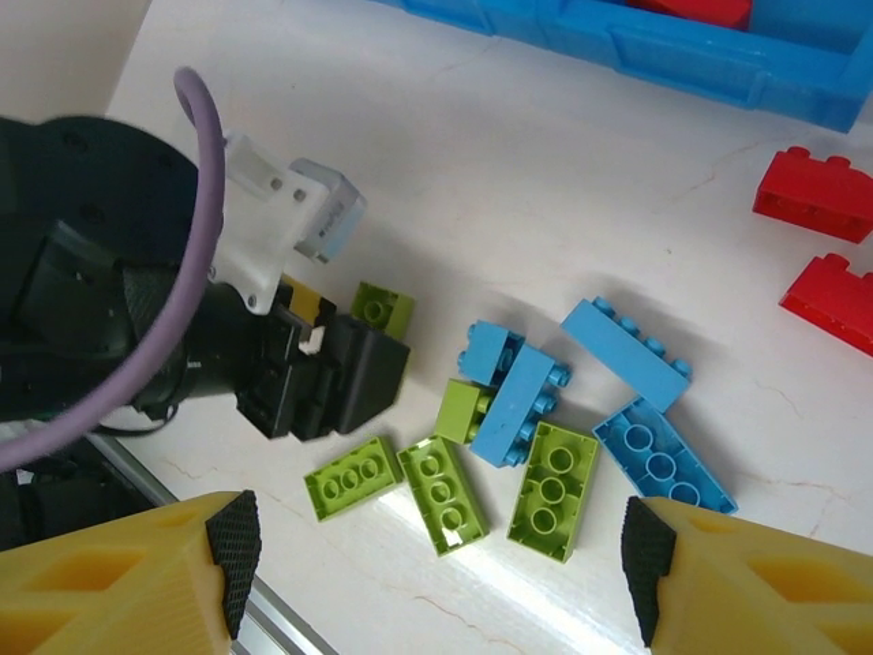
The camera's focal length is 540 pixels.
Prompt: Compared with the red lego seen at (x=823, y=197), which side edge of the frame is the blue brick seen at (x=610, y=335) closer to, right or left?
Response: left

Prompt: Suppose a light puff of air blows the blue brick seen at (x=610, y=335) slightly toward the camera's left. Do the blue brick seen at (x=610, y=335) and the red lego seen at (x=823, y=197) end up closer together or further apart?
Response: further apart

